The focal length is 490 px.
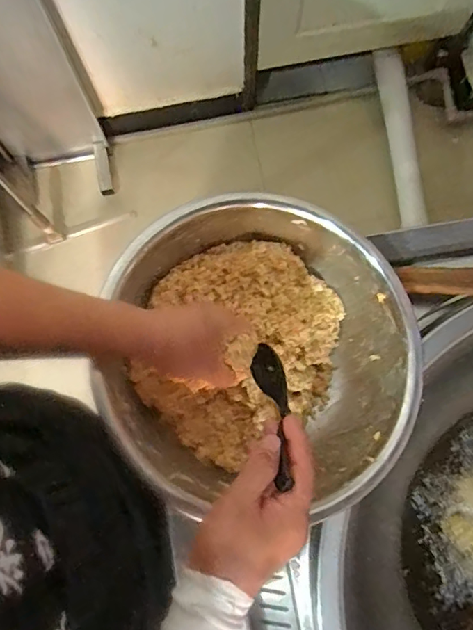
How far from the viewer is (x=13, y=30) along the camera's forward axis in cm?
117.5

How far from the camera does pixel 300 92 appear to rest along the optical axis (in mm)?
1471

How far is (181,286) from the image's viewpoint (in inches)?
23.91

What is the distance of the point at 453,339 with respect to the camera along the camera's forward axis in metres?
0.644

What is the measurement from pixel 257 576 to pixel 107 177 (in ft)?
4.409

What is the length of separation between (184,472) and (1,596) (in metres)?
0.327

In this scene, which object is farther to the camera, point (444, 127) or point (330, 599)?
point (444, 127)

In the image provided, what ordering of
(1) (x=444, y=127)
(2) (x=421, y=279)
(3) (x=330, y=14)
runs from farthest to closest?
(1) (x=444, y=127) → (3) (x=330, y=14) → (2) (x=421, y=279)

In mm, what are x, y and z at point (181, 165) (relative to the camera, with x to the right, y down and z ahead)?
(-169, -455, 1507)

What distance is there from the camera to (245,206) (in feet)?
1.895

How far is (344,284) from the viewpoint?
0.653 metres

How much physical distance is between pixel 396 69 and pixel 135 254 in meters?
1.256

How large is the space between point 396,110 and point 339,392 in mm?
1155

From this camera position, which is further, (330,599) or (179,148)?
(179,148)

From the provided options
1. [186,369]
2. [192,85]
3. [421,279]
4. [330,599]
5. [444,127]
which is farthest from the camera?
[444,127]

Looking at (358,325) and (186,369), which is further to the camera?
(358,325)

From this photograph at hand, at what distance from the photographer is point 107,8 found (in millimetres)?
1115

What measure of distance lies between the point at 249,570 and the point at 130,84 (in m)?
1.274

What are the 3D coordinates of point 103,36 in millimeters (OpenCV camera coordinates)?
(-319, -668, 1186)

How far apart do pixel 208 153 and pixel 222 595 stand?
4.428ft

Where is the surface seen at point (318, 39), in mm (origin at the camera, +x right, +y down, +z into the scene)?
(210, -700, 1259)

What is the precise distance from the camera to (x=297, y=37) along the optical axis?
1.232m

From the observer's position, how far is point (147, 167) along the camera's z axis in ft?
4.878
